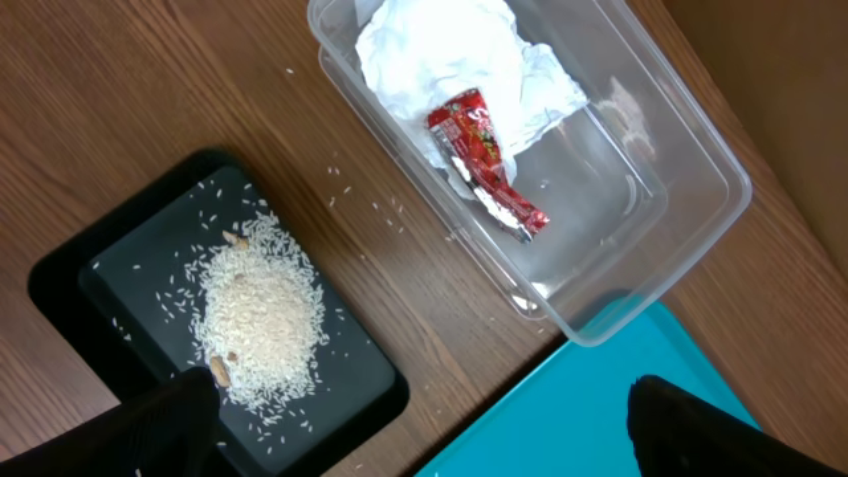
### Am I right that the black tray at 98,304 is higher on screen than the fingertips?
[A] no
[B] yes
B

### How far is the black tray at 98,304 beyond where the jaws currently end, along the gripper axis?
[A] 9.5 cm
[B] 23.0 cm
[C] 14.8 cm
B

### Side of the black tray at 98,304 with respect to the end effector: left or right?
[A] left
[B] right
A

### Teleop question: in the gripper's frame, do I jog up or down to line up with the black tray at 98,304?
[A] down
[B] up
A

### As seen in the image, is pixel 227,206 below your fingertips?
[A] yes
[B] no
B

